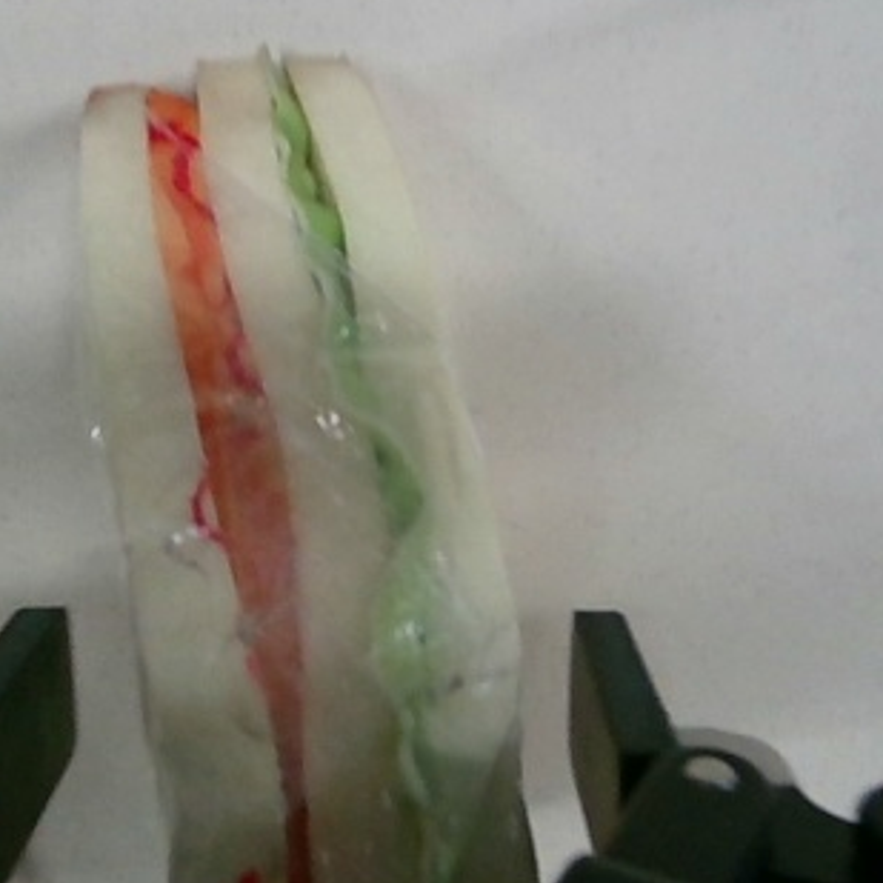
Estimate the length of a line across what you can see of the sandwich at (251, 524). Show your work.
Actual size ≈ 4.7 cm
Edge pixels: (124, 542), (483, 493)
Apparent size = √((483 − 124)² + (542 − 493)²) = 362 px
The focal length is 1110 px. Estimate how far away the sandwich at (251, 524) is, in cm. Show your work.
Distance = focal length × actual size / apparent size = 1110 × 4.7 / 362 = 14.4 cm
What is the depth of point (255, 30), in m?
0.19
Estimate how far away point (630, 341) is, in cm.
20.0
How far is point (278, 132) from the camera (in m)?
0.17
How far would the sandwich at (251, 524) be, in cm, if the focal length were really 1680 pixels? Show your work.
Distance = focal length × actual size / apparent size = 1680 × 4.7 / 362 = 21.8 cm
